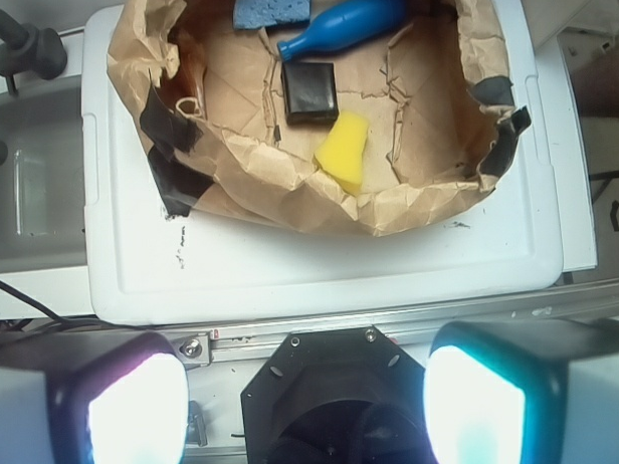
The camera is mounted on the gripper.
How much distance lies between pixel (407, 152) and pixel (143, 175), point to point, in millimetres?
Roughly 229 millimetres in a straight line.

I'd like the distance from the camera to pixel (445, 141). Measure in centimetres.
Roughly 27.8 centimetres from the viewpoint.

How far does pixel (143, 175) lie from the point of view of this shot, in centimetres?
Maybe 28.0 centimetres.

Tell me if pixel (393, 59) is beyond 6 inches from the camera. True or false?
true

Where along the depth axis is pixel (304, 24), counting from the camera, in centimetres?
I'd say 28.4 centimetres.

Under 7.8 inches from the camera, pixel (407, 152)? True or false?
false

